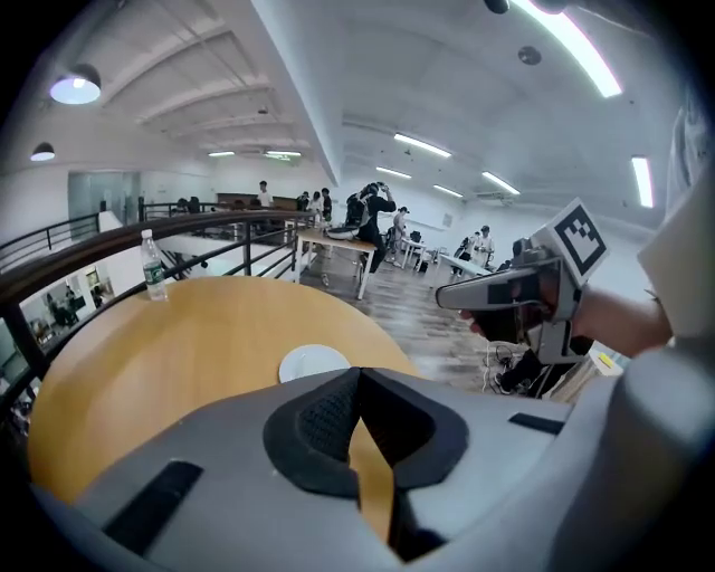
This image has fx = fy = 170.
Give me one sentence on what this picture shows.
A wide-angle view from a gripper over a round wooden table by a railing, with another hand-held gripper on the right and people working at desks in a large white room.
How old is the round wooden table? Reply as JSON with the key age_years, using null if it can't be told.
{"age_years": null}
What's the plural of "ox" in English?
Oxen
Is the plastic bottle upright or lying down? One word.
Upright
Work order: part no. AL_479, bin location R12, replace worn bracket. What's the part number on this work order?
AL_479
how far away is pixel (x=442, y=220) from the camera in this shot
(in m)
6.02
